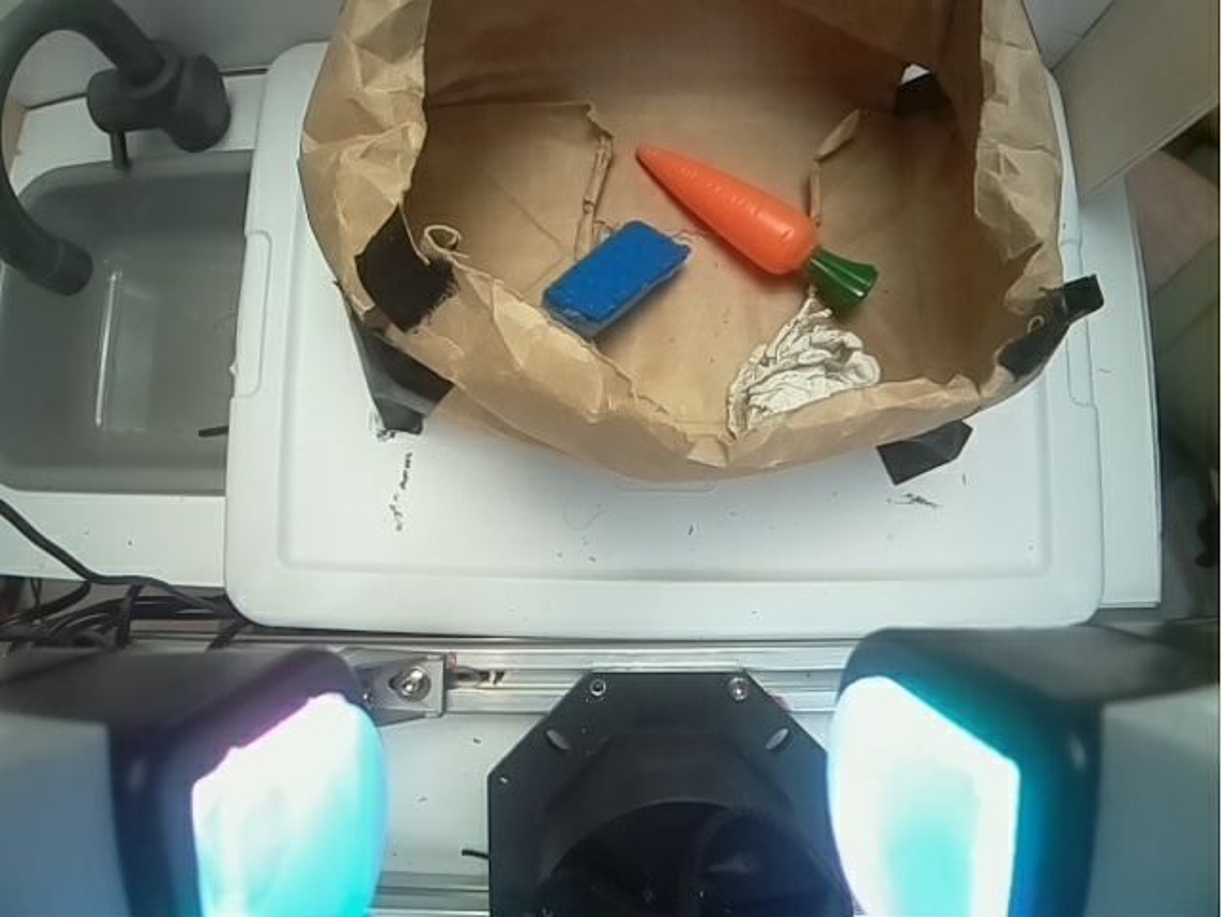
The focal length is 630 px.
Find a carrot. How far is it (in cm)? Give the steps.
Pixel: (736, 213)
Edge pixels: (658, 147), (860, 299)
Size in the image = √((860 − 658)² + (299 − 147)²) = 253 px
Real size ≈ 11.5 cm
Depth = focal length × real size / size in the image = 630 × 11.5 / 253 = 28.6 cm
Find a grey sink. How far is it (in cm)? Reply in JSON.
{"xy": [115, 325], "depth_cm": 32.2}
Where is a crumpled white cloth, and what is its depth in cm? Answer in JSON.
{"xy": [799, 369], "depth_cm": 24.7}
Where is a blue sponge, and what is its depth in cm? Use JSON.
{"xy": [617, 277], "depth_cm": 25.9}
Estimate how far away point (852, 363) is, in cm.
24.6
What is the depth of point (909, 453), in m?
0.278
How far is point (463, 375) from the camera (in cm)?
18.9
